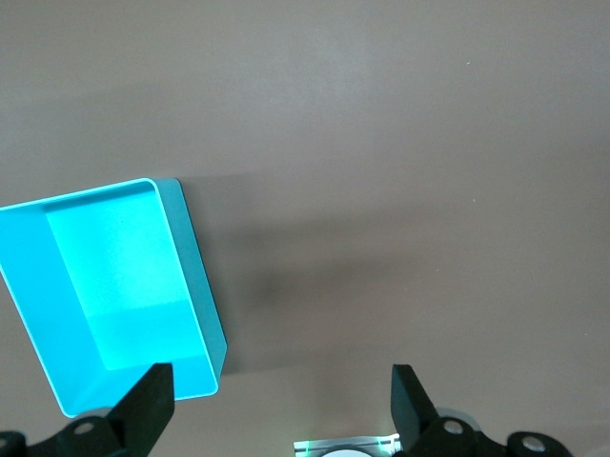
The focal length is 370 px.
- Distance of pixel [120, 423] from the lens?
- approx. 11.3cm
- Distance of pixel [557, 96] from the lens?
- approx. 50.8cm
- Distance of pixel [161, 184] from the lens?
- approx. 48.4cm
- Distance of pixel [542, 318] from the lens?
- approx. 60.5cm
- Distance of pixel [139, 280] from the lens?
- approx. 59.0cm
